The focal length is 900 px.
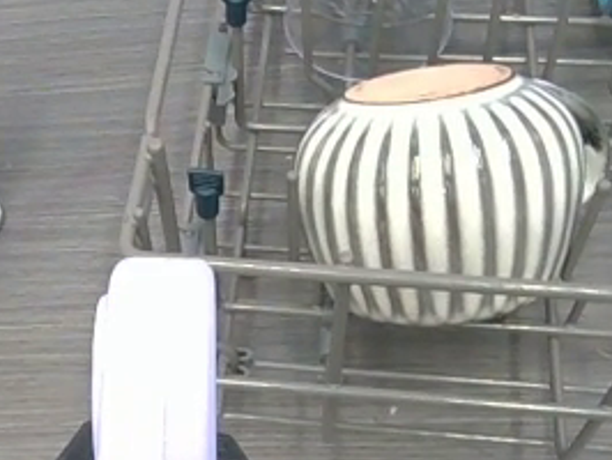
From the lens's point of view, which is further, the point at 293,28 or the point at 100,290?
the point at 293,28

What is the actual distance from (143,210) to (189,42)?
11.70 inches

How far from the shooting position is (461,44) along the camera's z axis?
0.51 metres

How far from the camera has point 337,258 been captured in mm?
325

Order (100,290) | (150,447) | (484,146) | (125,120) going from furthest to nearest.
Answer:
(125,120) > (100,290) > (484,146) > (150,447)

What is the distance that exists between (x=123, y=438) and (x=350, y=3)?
364mm

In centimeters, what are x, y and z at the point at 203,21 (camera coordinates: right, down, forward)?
(-6.2, -12.1, 54.5)

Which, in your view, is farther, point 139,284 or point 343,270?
point 343,270

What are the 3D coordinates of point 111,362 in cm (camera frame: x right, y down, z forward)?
(-2.0, 1.4, 9.2)

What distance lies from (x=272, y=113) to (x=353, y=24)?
81 mm

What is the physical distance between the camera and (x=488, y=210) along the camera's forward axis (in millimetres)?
302

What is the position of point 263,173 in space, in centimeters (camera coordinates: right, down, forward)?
(-2.3, -2.8, 47.6)

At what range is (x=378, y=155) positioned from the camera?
1.006 feet

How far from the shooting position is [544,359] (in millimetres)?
406

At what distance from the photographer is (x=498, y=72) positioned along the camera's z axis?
33.1 cm

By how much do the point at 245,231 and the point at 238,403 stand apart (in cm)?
9.5

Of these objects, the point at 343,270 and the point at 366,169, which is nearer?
the point at 343,270

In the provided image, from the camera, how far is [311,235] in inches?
13.20

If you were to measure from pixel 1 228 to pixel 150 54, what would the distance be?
0.461ft

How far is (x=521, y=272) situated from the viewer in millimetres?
319

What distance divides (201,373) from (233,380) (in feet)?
0.93

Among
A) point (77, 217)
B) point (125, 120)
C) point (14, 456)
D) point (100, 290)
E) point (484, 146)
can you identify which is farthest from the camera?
point (125, 120)

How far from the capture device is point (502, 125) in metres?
0.31
